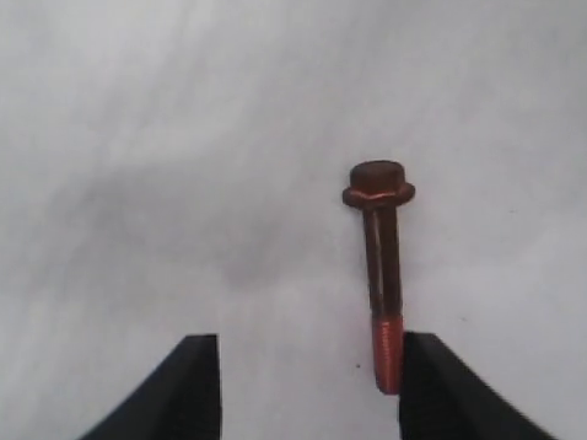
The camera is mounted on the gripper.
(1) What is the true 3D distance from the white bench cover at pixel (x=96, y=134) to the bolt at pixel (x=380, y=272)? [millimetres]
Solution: I'd say 85 millimetres.
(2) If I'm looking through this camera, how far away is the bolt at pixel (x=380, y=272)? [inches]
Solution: Looks like 6.7 inches.
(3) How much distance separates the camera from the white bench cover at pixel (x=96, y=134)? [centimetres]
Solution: The white bench cover at pixel (x=96, y=134) sits about 16.0 centimetres away.
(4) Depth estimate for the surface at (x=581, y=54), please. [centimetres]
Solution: 17.4 centimetres, roughly.
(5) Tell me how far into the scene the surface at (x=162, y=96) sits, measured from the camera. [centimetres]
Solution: 16.0 centimetres or so.
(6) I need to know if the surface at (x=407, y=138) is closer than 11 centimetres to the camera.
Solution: no
